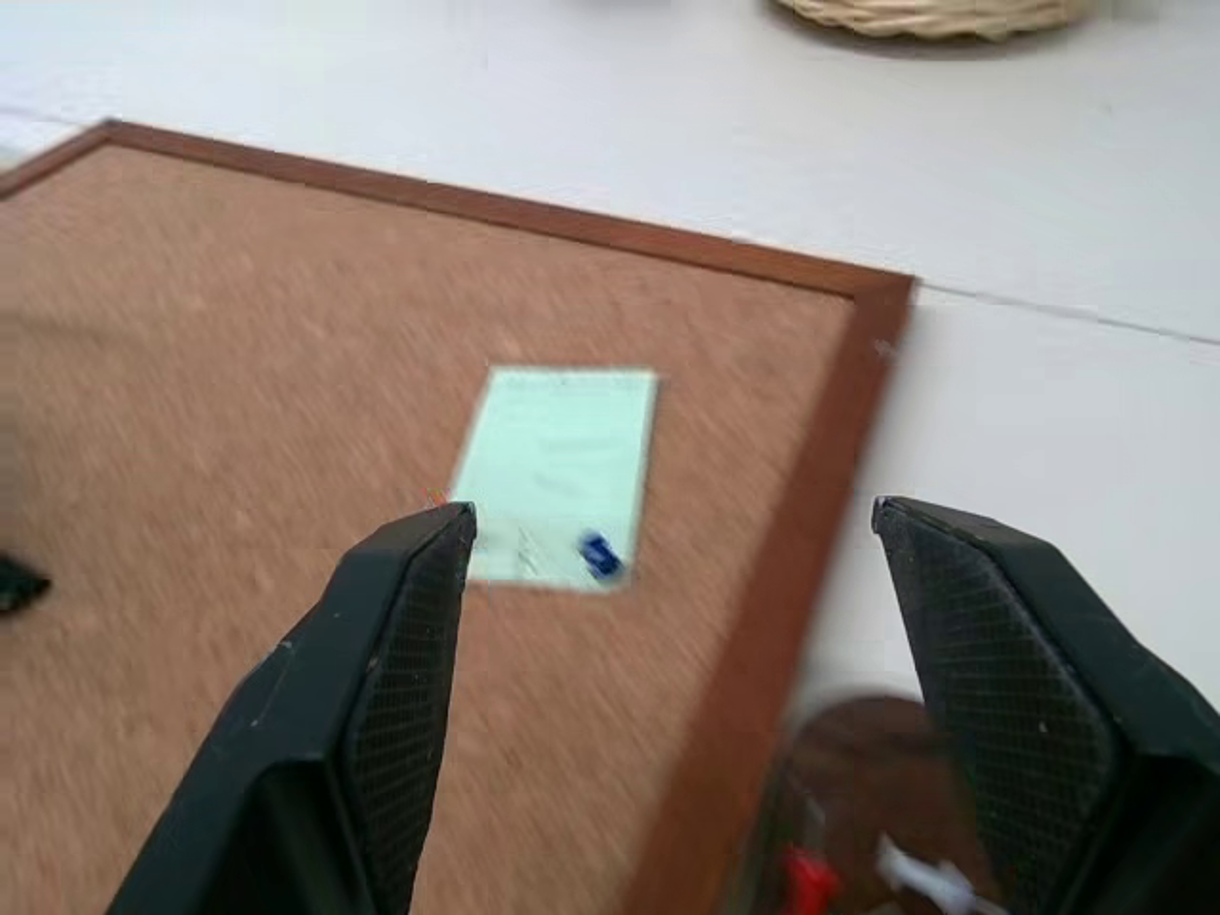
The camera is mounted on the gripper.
Prompt: How far away does the dark blue pushpin located at 603,563 sit from the point where this was shot, in millimeters?
Response: roughly 181 mm

Prompt: Range to the pale green note located at 553,466, in millimeters?
Response: roughly 205 mm

Prompt: What's the distance between the dark blue pushpin located at 603,563 and the pale green note located at 553,466, in millimeters?
Response: roughly 36 mm

Prompt: width of the pale green note located at 553,466, in millimeters?
Response: roughly 51 mm

